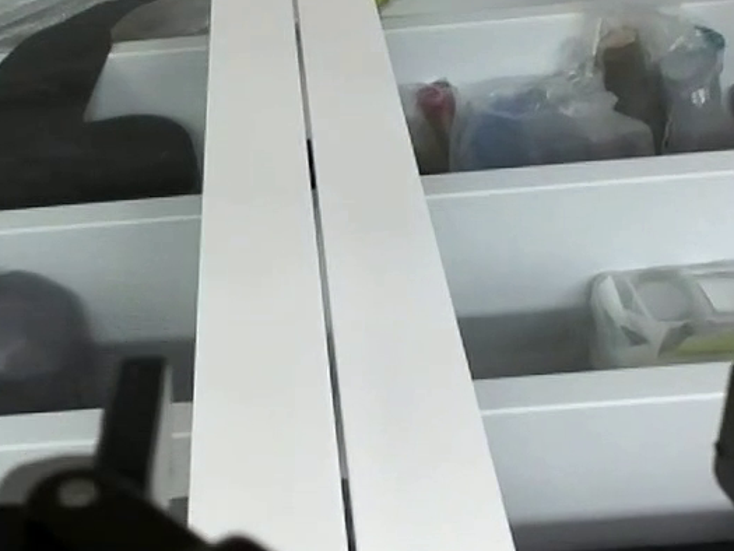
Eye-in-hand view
Estimate the camera's range to the spot at pixel x=592, y=113.
[A] 89.0 centimeters
[B] 194.9 centimeters
[C] 426.9 centimeters
[D] 40.7 centimeters
A

Measure how far the spot at pixel x=417, y=126 and the spot at pixel x=526, y=499 are from each other.
[A] 29.3 centimeters
[B] 43.7 centimeters
[C] 19.6 centimeters
B

Determine whether the spot at pixel x=379, y=353 is located at a distance greater than 70 centimeters from the camera.
[A] Yes
[B] No
B

